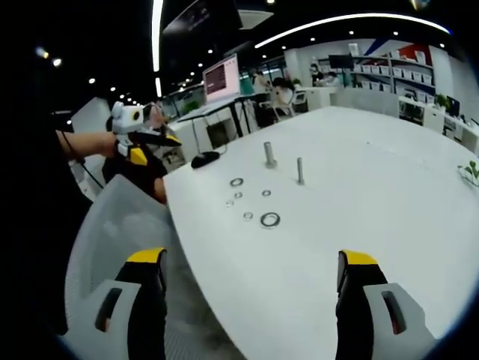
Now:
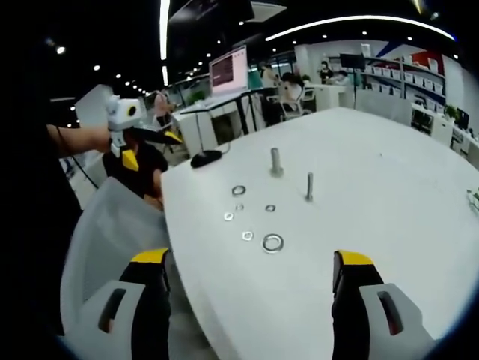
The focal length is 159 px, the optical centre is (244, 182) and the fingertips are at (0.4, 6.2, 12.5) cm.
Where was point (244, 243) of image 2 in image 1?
[243, 223]
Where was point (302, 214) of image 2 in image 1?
[296, 196]
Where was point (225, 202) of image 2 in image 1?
[225, 193]
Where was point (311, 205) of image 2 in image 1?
[304, 188]
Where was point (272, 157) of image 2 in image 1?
[266, 150]
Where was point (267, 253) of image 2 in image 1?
[265, 228]
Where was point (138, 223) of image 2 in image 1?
[145, 216]
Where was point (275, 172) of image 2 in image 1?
[269, 164]
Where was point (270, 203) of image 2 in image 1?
[266, 189]
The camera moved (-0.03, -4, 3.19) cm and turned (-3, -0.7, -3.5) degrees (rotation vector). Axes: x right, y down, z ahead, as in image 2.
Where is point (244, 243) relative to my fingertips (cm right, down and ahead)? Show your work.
Match in image 1: (243, 223)
Lens distortion: too large to triangulate
Estimated depth ≈ 23.9 cm
Right of the camera ≈ -0.1 cm
Down from the camera ≈ 9.7 cm
From the fingertips = (right, down, depth) - fingertips = (-0.1, 9.7, 23.9) - (0.4, 6.2, 12.5) = (-0.5, 3.5, 11.4) cm
Would the fingertips close on that exact spot? no
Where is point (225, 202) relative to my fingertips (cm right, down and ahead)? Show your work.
Match in image 1: (225, 193)
Lens distortion: too large to triangulate
Estimated depth ≈ 32.9 cm
Right of the camera = (x - centre x) * depth / focal length = (225 - 244) * 32.9 / 159 = -3.9 cm
Down from the camera = (y - centre y) * depth / focal length = (202 - 182) * 32.9 / 159 = 4.1 cm
From the fingertips = (right, down, depth) - fingertips = (-3.9, 4.1, 32.9) - (0.4, 6.2, 12.5) = (-4.3, -2.1, 20.4) cm
Would the fingertips close on that exact spot? no
